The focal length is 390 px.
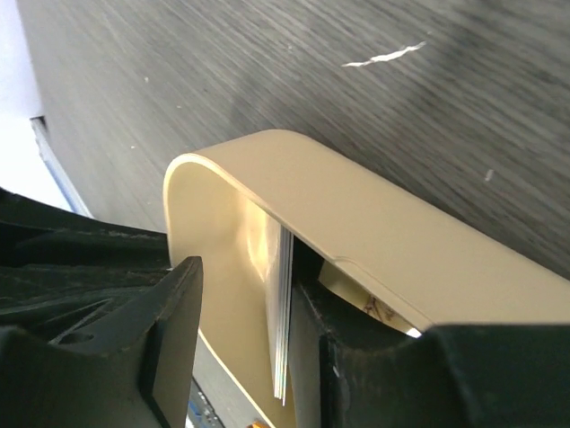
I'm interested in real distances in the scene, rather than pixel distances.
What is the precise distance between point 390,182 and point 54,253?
0.13 m

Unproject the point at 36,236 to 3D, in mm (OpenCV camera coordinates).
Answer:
(-96, 8, 140)

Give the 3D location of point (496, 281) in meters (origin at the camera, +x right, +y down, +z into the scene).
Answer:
(0.045, 0.014, 0.086)

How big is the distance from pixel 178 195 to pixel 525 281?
4.34 inches

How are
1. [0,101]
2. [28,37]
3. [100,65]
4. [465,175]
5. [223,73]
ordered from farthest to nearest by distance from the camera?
1. [0,101]
2. [28,37]
3. [100,65]
4. [223,73]
5. [465,175]

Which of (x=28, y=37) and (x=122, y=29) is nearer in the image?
(x=122, y=29)

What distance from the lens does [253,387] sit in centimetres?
15.8

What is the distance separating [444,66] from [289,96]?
5.7cm

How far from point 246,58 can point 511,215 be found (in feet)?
0.34

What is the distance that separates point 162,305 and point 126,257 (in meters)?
0.08

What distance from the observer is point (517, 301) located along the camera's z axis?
0.270 feet

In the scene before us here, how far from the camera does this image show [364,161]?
125 mm

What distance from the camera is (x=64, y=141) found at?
1.498 ft

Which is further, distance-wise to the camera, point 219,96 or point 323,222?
point 219,96

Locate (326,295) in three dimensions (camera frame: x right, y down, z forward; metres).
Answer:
(0.010, 0.021, 0.103)

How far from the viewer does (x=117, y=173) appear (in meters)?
0.34

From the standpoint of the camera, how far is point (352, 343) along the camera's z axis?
0.227 ft

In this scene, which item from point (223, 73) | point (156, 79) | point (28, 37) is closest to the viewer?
point (223, 73)

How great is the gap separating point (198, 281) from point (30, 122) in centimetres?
61.4

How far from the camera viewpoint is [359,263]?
84 mm

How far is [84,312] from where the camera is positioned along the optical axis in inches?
5.37

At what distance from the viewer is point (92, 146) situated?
361mm

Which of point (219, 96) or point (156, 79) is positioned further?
point (156, 79)
